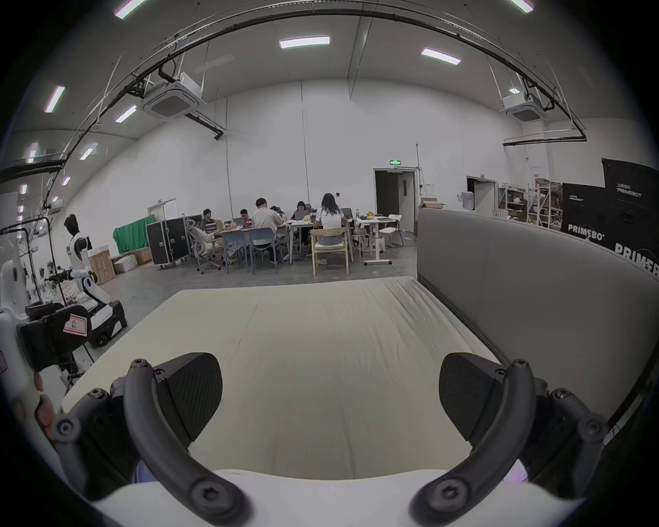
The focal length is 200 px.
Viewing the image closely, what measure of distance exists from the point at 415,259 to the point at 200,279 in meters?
4.096

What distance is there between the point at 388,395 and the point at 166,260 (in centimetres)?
567.3

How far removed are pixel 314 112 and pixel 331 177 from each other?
2247 millimetres

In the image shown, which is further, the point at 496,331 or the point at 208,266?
the point at 208,266

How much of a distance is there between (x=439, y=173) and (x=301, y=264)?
18.376 feet

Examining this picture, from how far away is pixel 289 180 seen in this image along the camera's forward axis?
5.488m

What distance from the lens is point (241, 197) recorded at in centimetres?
554.8

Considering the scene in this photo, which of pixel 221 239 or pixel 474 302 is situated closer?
pixel 474 302

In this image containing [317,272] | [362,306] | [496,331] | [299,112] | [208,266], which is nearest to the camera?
[496,331]

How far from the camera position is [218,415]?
0.427 meters

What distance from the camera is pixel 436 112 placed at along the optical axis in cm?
479.4

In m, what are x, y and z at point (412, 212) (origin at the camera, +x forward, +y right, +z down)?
(6.209, 2.859, -1.789)

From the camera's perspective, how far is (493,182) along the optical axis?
5634 mm

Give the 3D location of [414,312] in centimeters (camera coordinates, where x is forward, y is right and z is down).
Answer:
(94.2, 44.4, 25.1)

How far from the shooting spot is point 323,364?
0.669m

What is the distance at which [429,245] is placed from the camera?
3.665 ft

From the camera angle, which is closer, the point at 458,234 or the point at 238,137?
the point at 458,234

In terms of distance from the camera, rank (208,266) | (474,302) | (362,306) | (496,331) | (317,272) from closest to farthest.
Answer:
(496,331) → (474,302) → (362,306) → (317,272) → (208,266)

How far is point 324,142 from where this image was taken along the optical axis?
5179 mm

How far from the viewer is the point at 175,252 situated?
431.2 centimetres

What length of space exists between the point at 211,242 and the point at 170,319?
3.020m

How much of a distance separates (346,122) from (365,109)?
805mm

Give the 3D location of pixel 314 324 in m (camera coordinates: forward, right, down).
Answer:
(0.925, -0.075, 0.295)
